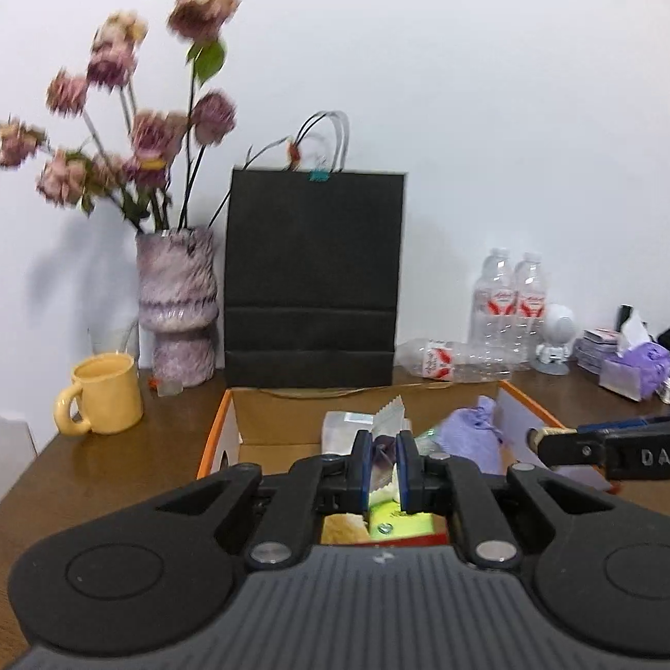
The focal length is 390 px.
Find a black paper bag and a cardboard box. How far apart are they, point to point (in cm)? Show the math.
Black paper bag: at (314, 279), depth ≈ 53.1 cm
Cardboard box: at (218, 437), depth ≈ 31.5 cm
Difference across the image ≈ 18.2 cm
Depth difference = 53.1 − 31.5 = 21.6 cm
Total distance = √(difference across the image² + depth difference²) = √(18.2² + 21.6²) = 28.2 cm
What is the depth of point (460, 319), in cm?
71.7
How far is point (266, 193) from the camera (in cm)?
48.8
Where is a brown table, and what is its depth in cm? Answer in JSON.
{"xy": [104, 464], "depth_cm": 33.6}
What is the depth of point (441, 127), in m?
0.597
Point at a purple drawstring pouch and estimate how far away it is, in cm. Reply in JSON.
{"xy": [471, 431], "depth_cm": 36.8}
